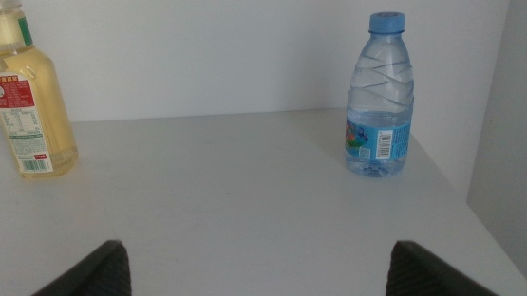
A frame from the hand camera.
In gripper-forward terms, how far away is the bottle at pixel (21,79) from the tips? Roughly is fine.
0.34 m.
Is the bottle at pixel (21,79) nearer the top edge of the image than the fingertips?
Yes.
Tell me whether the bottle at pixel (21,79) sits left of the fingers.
Yes.
